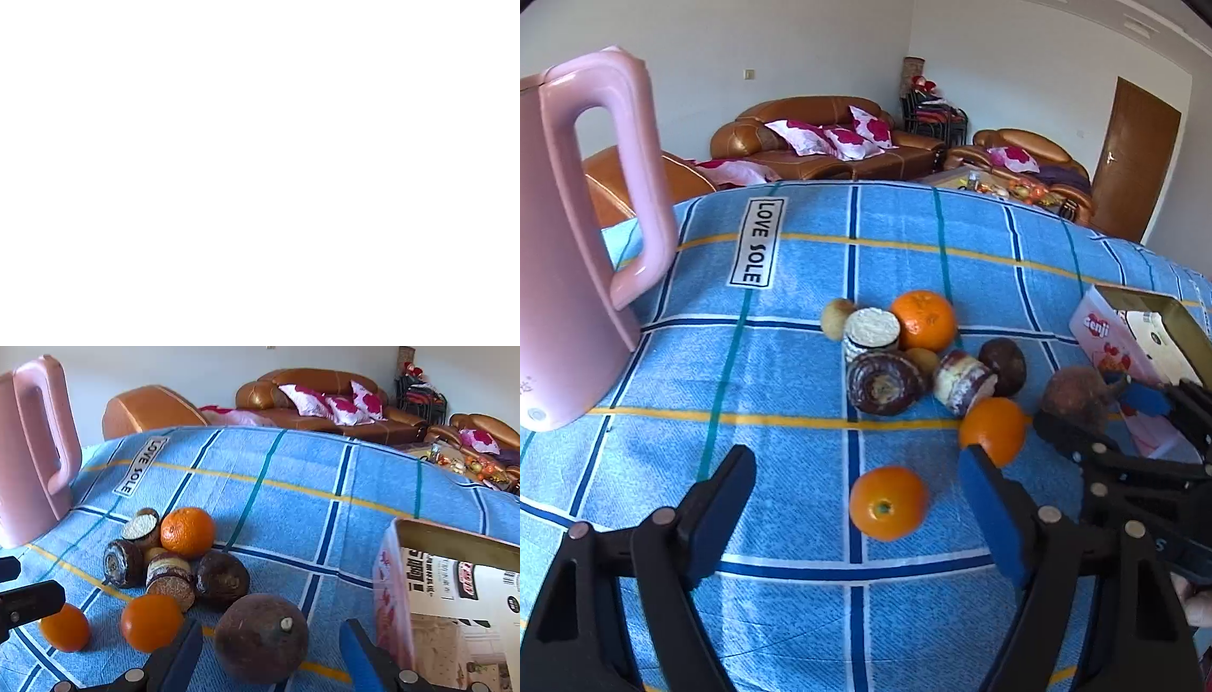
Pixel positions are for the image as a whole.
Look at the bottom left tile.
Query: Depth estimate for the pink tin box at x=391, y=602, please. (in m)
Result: around 0.139 meters
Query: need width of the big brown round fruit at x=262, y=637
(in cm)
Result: around 4.6 centimeters
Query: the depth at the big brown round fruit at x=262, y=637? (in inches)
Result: around 4.5 inches
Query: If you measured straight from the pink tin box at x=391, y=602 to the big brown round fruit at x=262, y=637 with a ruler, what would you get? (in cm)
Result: around 7.8 centimeters
